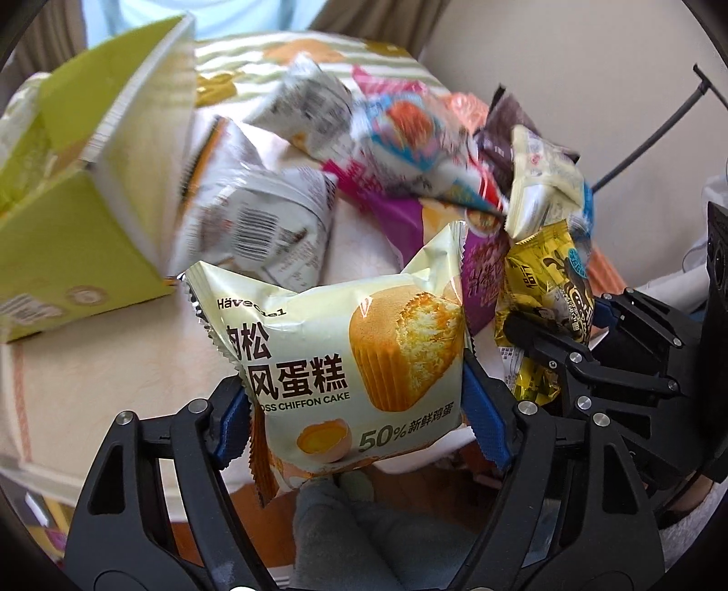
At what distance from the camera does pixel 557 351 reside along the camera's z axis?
0.11 meters

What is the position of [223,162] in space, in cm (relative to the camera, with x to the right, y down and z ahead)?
(-8.7, -7.3, 14.9)

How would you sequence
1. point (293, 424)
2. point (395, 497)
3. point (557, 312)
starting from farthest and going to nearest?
1. point (395, 497)
2. point (557, 312)
3. point (293, 424)

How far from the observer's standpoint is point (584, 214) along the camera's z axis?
0.495 feet

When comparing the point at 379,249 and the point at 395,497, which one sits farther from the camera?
the point at 395,497

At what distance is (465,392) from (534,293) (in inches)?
2.68

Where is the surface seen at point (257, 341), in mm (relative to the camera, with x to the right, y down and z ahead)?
(-31, 18, 76)

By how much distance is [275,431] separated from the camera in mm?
75

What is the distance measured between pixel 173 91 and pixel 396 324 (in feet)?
0.84

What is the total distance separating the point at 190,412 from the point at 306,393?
3.8cm

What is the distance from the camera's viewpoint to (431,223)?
6.69 inches

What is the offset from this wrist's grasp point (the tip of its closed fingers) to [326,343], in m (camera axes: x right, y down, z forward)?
(-0.010, -0.017, -0.053)

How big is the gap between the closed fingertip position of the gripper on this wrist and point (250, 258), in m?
0.09

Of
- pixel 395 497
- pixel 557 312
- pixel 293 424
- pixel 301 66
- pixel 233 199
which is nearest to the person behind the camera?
pixel 293 424

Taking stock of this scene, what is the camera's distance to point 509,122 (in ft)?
0.75

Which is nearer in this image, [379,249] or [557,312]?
[557,312]

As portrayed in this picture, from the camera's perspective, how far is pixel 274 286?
92 millimetres

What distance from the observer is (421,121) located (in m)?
0.15

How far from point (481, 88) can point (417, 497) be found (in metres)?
1.46

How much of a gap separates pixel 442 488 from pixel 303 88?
1.06 meters

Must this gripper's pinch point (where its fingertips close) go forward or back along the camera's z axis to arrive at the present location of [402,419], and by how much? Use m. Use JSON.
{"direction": "back", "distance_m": 0.045}

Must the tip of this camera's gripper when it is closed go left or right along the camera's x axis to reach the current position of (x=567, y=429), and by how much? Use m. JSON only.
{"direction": "right", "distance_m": 0.066}

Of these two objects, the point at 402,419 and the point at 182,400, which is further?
the point at 182,400

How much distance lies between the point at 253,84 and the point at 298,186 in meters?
0.70

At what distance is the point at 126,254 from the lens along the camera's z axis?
12.2 cm

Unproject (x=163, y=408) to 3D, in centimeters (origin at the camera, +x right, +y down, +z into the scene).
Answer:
(-14.1, 9.1, 14.5)

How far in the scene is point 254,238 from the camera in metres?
0.16
